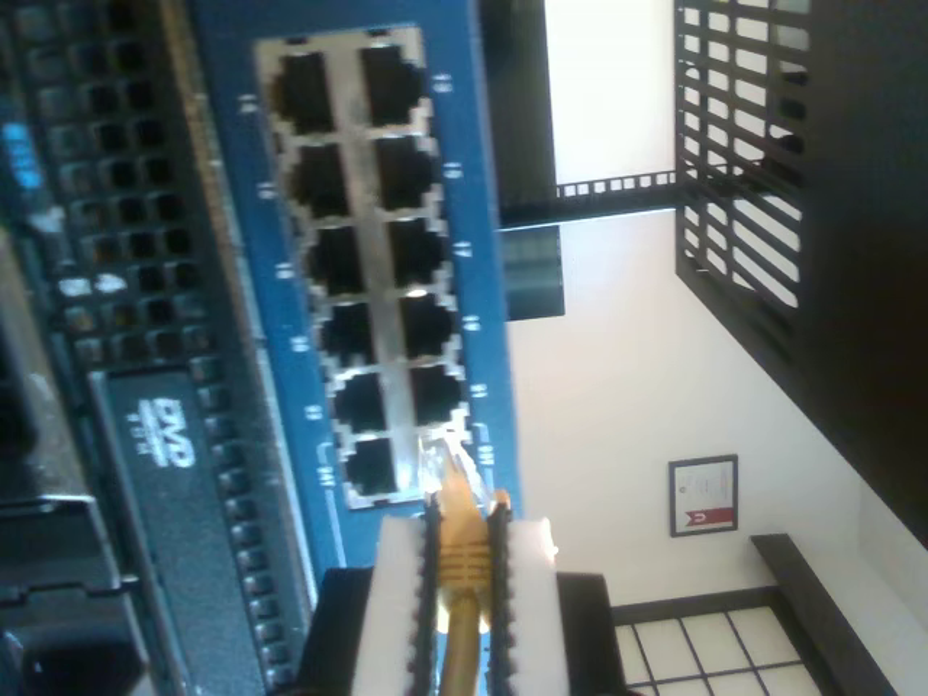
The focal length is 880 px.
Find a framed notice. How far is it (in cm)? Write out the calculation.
Location: (703, 485)
Edges: (670, 495), (737, 495)
Apparent size = 737 - 670 = 67 px
Real size: about 29.6 cm
Distance = focal length * real size / apparent size = 880 * 29.6 / 67 = 388.8 cm
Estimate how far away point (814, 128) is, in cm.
36.9
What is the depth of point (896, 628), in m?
3.831
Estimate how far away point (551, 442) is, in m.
3.531
